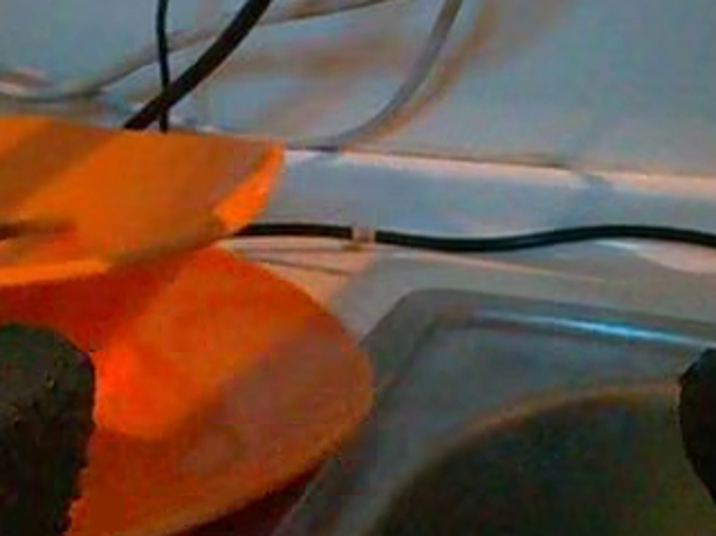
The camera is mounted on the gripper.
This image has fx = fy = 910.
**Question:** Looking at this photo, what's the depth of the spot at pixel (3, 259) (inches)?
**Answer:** Approximately 10.6 in

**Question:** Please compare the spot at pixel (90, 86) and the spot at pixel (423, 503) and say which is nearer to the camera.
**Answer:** The spot at pixel (423, 503)

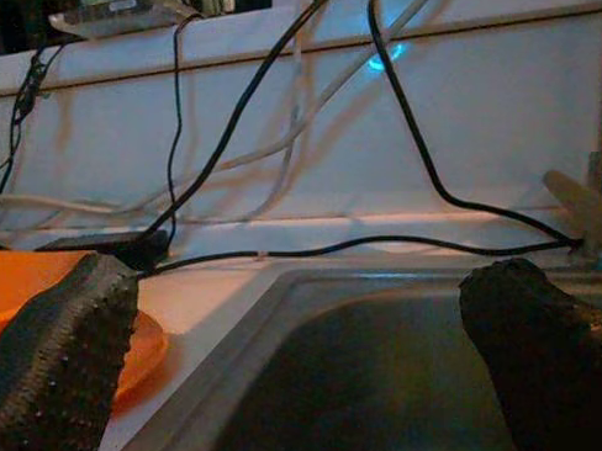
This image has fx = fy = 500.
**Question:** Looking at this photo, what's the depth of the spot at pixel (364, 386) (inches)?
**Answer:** Approximately 14.8 in

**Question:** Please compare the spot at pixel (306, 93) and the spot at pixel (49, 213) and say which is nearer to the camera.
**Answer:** The spot at pixel (306, 93)

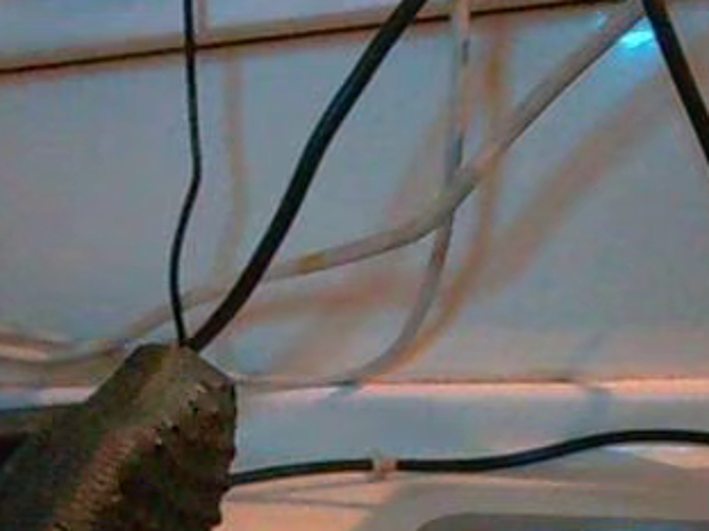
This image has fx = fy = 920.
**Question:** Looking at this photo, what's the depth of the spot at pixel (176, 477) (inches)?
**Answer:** Approximately 3.2 in

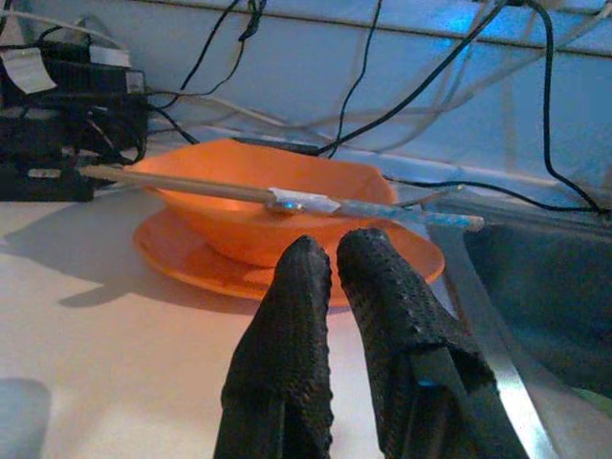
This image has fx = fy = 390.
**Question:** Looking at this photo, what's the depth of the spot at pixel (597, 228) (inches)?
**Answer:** Approximately 18.9 in

